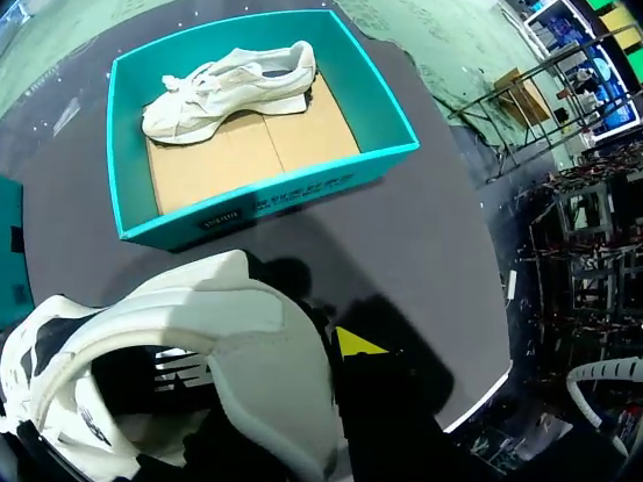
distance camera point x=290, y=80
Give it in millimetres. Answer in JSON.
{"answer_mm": 300}
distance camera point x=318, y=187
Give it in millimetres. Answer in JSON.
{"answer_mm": 317}
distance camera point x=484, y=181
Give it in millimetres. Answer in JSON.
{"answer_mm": 1559}
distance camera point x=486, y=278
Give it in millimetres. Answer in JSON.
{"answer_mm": 479}
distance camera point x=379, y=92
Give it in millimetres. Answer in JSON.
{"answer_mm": 296}
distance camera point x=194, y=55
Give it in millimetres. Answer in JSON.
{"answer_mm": 276}
